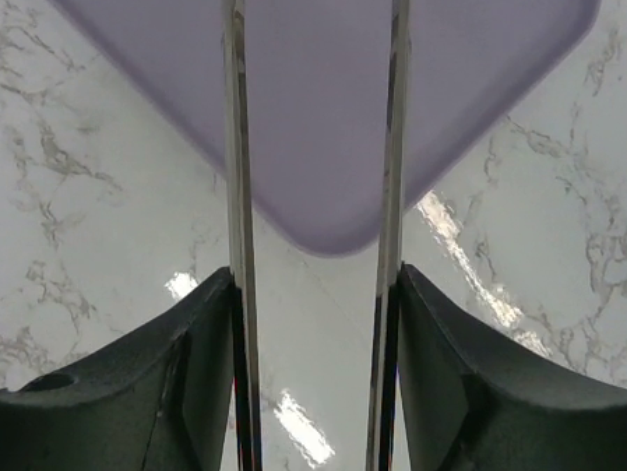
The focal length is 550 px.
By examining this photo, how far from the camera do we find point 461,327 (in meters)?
0.10

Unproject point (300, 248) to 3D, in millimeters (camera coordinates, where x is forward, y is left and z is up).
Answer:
(293, 7, -6)

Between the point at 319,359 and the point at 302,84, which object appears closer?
the point at 302,84

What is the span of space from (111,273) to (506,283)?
8.76 inches

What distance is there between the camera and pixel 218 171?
0.29 m

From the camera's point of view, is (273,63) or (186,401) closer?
(186,401)

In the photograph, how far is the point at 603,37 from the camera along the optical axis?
0.983ft

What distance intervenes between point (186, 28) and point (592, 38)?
0.23 meters

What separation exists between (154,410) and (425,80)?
0.26 metres

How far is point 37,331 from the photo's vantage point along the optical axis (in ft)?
0.99

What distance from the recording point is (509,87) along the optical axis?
0.30 meters

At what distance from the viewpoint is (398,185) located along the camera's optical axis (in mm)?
301

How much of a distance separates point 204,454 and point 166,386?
0.104 feet

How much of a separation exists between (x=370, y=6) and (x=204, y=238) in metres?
0.15

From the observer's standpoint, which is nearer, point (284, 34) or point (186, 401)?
point (186, 401)

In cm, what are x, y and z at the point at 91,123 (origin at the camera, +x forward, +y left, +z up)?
(28.9, 11.8, 5.9)

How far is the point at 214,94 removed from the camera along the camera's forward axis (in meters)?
0.29

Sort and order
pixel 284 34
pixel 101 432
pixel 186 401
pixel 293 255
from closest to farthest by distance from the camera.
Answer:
pixel 101 432
pixel 186 401
pixel 284 34
pixel 293 255

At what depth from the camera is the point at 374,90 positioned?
293 millimetres

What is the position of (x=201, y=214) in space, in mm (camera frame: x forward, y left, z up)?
(300, 61, 12)

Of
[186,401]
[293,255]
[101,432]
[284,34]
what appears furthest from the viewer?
[293,255]

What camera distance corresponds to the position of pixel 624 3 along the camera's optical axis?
0.30 meters

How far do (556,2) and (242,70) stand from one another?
17.7 cm
